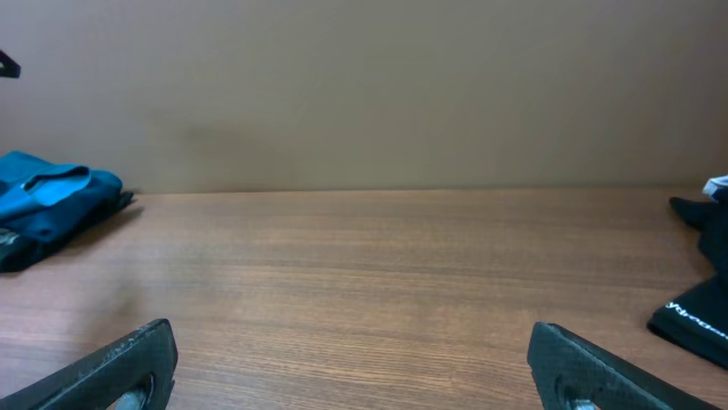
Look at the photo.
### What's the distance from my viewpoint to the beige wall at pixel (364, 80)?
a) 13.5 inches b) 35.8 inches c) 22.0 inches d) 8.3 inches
c

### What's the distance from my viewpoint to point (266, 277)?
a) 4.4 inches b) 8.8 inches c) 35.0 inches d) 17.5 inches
d

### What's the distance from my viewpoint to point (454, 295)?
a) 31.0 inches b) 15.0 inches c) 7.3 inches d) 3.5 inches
b

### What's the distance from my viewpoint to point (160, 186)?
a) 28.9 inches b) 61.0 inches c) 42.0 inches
a

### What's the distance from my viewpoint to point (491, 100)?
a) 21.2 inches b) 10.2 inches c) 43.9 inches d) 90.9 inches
a

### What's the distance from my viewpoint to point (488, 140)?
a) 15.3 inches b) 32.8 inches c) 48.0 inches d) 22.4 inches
d

